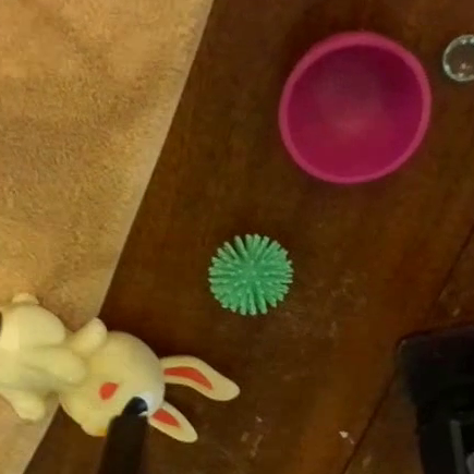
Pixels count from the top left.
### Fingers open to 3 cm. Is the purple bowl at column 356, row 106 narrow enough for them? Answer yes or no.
no

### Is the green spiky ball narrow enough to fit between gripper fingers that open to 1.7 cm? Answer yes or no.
no

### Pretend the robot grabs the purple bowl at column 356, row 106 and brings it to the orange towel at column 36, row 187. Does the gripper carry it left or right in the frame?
left

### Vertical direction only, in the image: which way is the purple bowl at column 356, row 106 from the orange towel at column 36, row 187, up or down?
up

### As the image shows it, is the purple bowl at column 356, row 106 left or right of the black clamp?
left

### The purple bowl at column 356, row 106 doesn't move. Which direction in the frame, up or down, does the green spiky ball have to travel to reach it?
up

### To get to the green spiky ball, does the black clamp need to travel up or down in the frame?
up

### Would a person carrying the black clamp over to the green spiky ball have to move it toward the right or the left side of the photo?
left

